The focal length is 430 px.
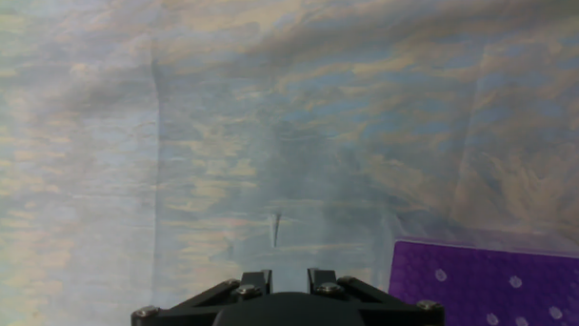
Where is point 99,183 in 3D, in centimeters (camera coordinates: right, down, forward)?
(-13.3, 1.4, 30.6)

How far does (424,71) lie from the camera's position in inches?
10.81

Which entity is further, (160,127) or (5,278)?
(5,278)

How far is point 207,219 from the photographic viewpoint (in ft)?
1.007

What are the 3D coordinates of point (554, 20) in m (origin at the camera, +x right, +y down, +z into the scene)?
(0.163, -0.087, 0.262)

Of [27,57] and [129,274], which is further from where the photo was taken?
[129,274]

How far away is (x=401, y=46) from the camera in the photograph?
271mm

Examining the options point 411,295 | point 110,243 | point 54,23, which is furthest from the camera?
point 110,243

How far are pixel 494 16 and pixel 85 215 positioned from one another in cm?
30.4

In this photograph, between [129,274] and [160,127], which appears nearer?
[160,127]

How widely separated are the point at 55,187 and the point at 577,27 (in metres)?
0.360

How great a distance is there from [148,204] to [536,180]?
266 millimetres

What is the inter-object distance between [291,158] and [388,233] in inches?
3.35

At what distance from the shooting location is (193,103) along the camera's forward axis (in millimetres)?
289

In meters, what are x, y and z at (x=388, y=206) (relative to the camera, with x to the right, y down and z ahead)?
(0.068, 0.030, 0.296)

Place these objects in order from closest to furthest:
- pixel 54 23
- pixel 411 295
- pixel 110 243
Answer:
pixel 411 295, pixel 54 23, pixel 110 243

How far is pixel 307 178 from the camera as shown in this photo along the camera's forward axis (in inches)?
11.64

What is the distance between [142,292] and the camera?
322 mm

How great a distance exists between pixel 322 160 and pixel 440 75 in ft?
0.307

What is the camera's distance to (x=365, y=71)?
277mm

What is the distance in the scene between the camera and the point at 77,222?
0.313 m

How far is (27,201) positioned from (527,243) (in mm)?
348

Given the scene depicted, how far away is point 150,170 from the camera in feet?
0.989
